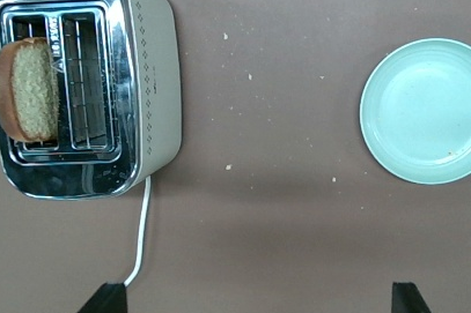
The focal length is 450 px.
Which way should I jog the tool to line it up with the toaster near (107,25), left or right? Left, I think.
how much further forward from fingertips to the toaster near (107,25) 11.7 in in the pointing direction.
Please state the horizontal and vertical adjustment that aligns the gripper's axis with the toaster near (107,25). The gripper should go 6.8 in to the left and 5.3 in up.
